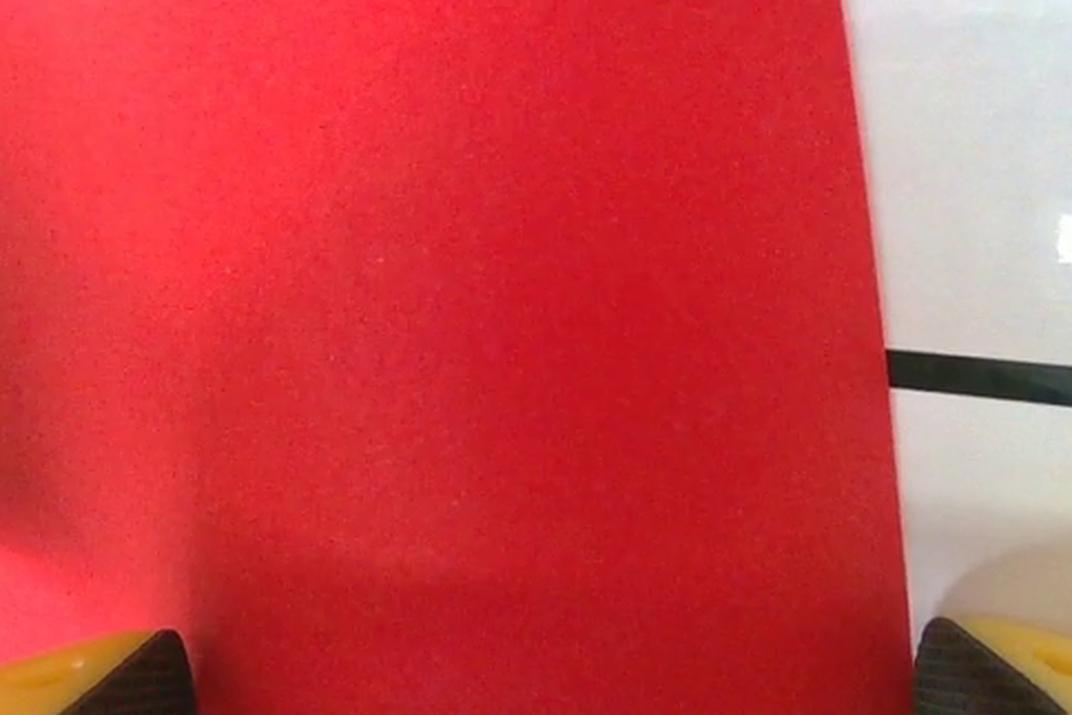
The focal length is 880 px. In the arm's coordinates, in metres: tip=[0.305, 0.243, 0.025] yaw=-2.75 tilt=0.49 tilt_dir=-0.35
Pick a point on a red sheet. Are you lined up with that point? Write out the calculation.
Red sheet: pixel (351, 284)
Going straight down, the gripper lands at: (589, 618)
Gap right in the image ~ -0.030 m
Gap up in the image ~ 0.040 m
Image right, in the arm's axes = (cos(yaw), sin(yaw)) = (cos(-2.75), sin(-2.75)) = (-0.924, -0.382)
Image up, in the arm's axes = (-sin(yaw), cos(yaw)) = (0.382, -0.924)
Move = gap right * image right + gap up * image up = -0.030 * (-0.924, -0.382) + 0.040 * (0.382, -0.924) = (0.043, -0.026) m
Goal = tip + move = (0.305, 0.243) + (0.043, -0.026) = (0.348, 0.217) m
Distance to move = sqrt(0.043**2 + (-0.026)**2) = 0.050 m
Lined up (within 0.02 m)? 0.050 >= 0.02, so no
